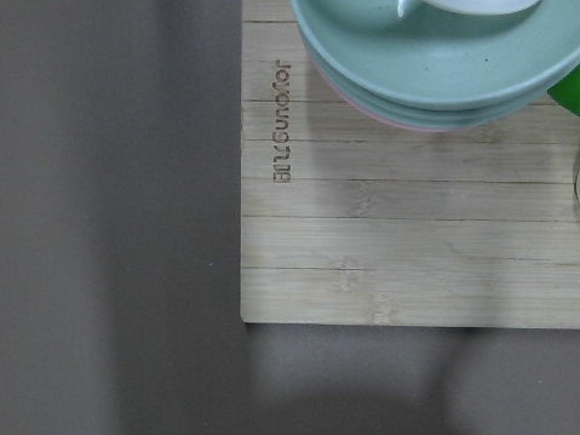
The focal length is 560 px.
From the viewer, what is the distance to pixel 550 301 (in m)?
0.327

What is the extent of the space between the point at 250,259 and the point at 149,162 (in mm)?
88

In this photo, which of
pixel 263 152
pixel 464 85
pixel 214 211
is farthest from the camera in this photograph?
pixel 214 211

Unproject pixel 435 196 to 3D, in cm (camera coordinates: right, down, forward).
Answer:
(8.5, -1.2, 32.3)

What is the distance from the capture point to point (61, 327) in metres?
0.364

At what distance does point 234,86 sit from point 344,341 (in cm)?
17.1

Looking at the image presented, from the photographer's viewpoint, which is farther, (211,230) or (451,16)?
(211,230)

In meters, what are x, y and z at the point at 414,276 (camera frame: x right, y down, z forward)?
(0.074, 0.035, 0.330)

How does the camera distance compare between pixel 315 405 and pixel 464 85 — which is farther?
pixel 315 405

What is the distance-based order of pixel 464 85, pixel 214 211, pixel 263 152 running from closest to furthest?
pixel 464 85
pixel 263 152
pixel 214 211

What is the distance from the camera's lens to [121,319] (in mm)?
360

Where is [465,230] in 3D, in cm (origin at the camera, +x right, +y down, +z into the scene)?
(10.3, 0.8, 32.4)

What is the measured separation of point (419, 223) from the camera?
325mm

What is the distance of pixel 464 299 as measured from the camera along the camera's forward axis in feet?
1.082

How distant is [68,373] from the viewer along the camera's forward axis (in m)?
0.366

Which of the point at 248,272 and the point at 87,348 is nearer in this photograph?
the point at 248,272

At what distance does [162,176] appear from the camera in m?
0.351

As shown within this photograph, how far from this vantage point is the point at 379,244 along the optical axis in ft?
1.078

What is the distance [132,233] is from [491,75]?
230mm

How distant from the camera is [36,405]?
36.9 centimetres

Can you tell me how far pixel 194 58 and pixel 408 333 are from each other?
8.43 inches

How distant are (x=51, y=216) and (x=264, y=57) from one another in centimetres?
16.7

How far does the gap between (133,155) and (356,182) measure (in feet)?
0.456
